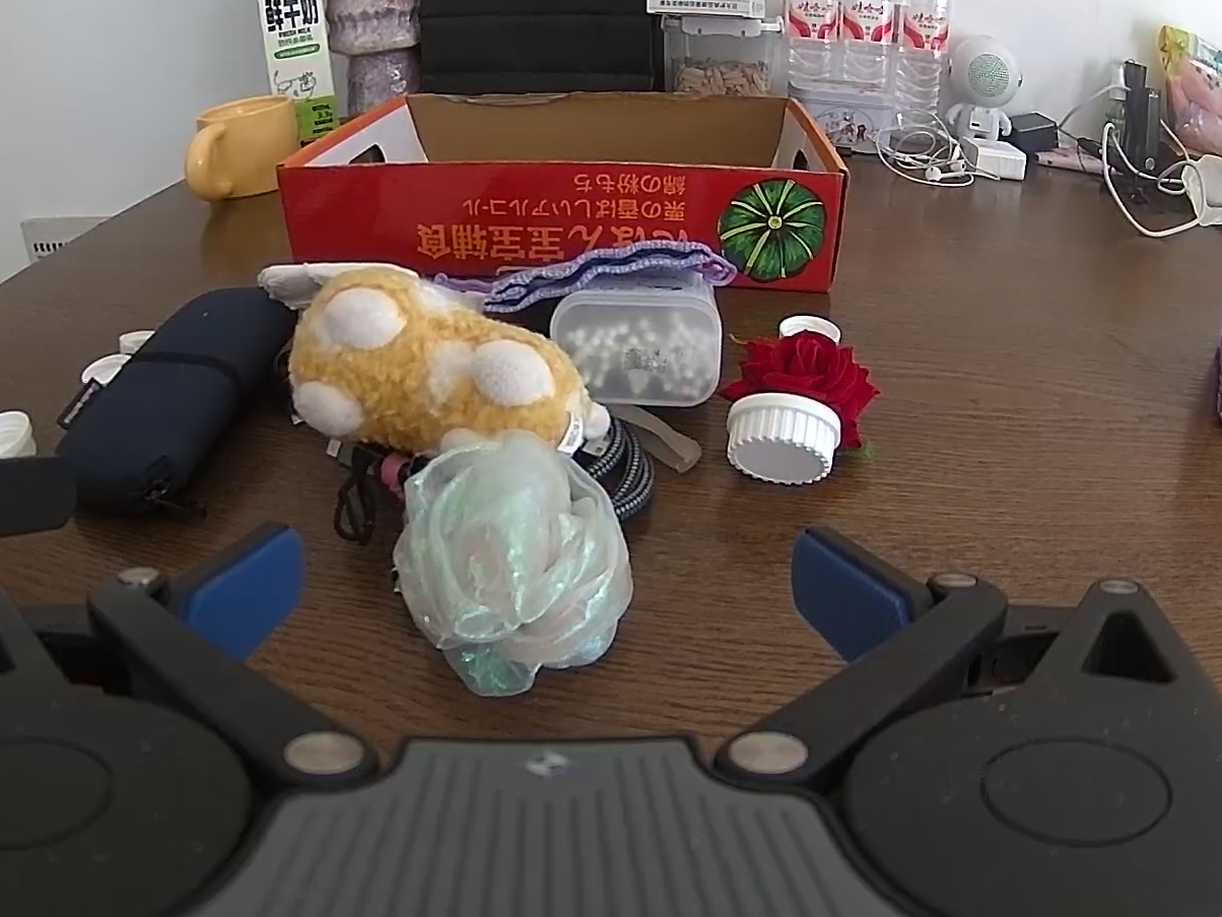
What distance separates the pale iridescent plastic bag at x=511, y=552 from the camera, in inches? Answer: 6.8 inches
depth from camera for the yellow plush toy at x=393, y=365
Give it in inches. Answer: 9.1 inches
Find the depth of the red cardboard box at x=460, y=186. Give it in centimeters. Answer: 40.8 centimeters
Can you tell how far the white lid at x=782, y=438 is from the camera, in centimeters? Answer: 24.0 centimeters
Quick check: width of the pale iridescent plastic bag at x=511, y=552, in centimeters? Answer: 5.8 centimeters
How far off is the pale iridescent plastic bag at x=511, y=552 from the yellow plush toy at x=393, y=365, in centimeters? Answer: 8.2 centimeters
